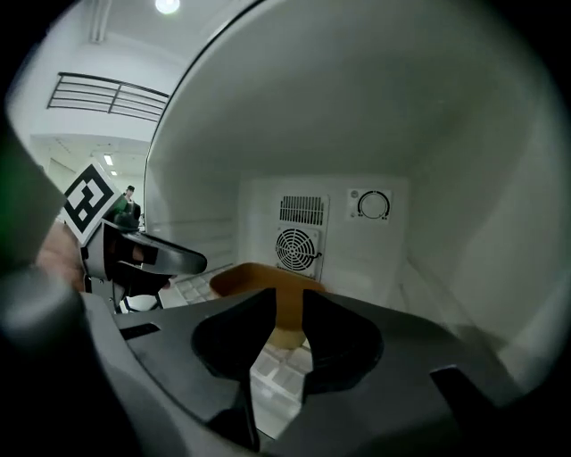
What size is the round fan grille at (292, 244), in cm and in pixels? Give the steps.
Real size ~ 8.2 cm
Opposite edges: (285, 229), (305, 269)
Size in the image = sqrt((305 - 285)**2 + (269 - 229)**2) = 45 px
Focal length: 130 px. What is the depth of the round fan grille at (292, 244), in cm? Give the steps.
Distance = focal length * real size / size in the image = 130 * 8.2 / 45 = 23.7 cm
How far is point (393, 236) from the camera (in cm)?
16.3
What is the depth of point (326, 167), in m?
0.19
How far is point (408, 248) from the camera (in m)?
0.14
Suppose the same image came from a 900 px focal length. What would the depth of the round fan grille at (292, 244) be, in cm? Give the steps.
Distance = focal length * real size / size in the image = 900 * 8.2 / 45 = 164.0 cm
